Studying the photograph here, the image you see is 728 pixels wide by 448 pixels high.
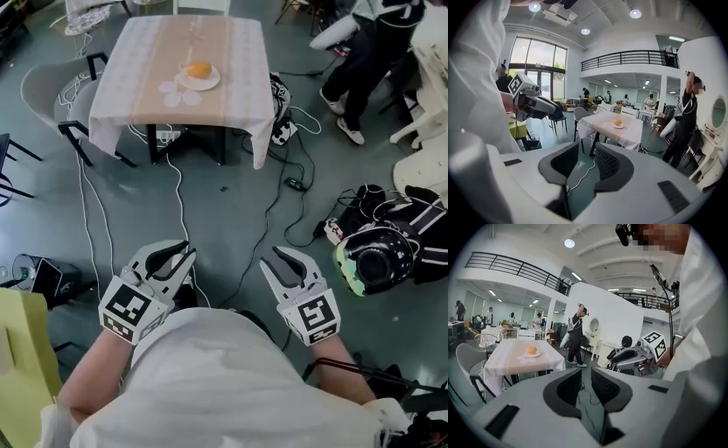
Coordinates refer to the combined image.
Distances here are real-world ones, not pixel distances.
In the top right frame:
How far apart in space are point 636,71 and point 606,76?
7.589 feet

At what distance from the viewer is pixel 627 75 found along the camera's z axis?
334.4 centimetres

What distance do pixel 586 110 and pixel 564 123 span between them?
81.33 inches

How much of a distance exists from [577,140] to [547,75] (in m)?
4.099

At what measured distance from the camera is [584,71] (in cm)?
451.1

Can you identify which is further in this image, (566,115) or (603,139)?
(566,115)

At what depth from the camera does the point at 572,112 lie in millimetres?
3701

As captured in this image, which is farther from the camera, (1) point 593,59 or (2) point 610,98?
(2) point 610,98

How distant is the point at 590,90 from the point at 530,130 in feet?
18.077

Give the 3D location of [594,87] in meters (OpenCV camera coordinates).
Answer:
(0.584, -2.360, 6.345)

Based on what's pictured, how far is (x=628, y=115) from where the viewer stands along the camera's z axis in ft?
4.377

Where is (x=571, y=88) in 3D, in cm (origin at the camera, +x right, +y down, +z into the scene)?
(-117.1, -163.6, 461.8)

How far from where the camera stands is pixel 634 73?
2.756 m

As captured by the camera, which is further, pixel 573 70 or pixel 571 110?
pixel 573 70

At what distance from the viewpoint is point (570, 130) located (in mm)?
1948

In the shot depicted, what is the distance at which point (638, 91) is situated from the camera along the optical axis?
538.7 centimetres

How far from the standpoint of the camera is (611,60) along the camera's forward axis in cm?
323.0
